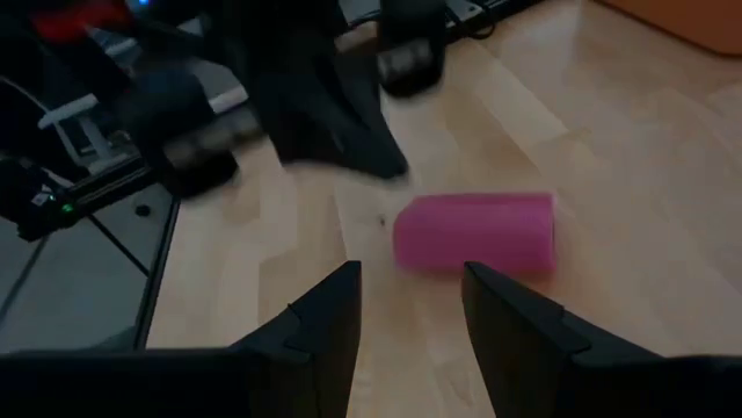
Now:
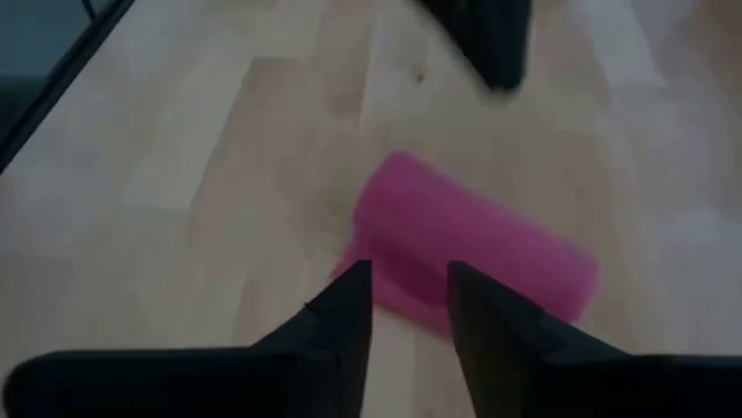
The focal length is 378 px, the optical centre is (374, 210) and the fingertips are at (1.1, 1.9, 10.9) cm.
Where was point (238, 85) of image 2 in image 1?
[258, 272]
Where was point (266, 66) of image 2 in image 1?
[275, 261]
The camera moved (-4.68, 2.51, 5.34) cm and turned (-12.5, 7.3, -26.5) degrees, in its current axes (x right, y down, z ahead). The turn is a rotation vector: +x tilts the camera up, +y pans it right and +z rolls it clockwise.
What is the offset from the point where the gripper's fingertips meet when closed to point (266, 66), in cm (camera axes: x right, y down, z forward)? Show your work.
Match in image 1: (275, 261)
Lens distortion: small
Corrected for the turn = (275, 261) rotated by (12.5, -7.3, 26.5) degrees = (228, 118)
Disparity in y = 118 − 66 = 52 px
Pixels from centre = 118 − 210 = -92 px
Depth = (focal length × move down − pixels from centre × move ahead) / disparity = (378 × 2.51 − (-92) × 5.34) / 52 = (948.78 − (-491.28)) / 52 = 1440.06 / 52 = 27.7 cm
Right of the camera = (x − centre x) × depth / focal length = (266 − 374) × 27.7 / 378 = -7.9 cm
Down from the camera = (y − centre y) × depth / focal length = (66 − 210) × 27.7 / 378 = -10.6 cm
From the fingertips = (right, down, depth) − fingertips = (-7.9, -10.6, 27.7) − (1.1, 1.9, 10.9) = (-9.0, -12.5, 16.8) cm
Between the fingers? no
